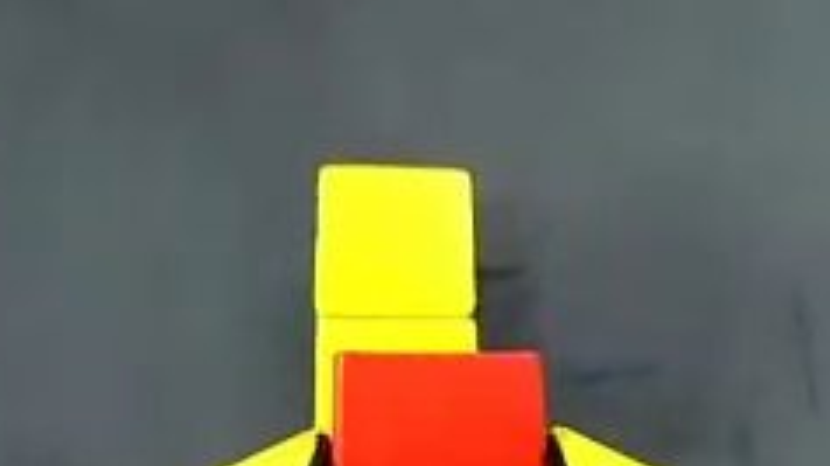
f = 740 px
> If the image is read out row by row starting from the top, is the red cube located at (436,432) reached before the yellow cube located at (390,222)? Format: JSON
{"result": "no"}
> In pixel coordinates with the origin at the top-left and y increasing downward, which has the smaller y value: the red cube located at (436,432) or the yellow cube located at (390,222)? Format: JSON
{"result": "the yellow cube"}
